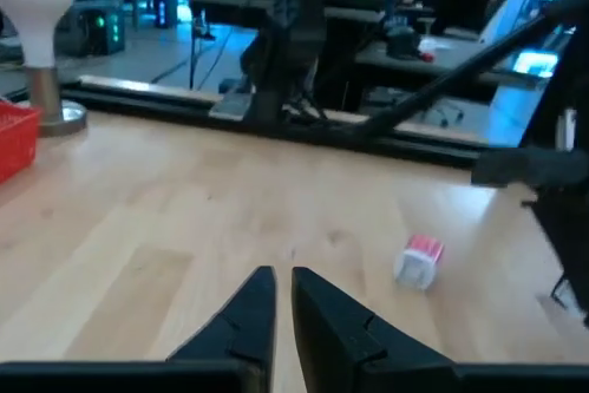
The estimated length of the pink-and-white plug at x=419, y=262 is 0.04 metres.
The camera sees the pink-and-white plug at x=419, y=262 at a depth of 0.29 metres.
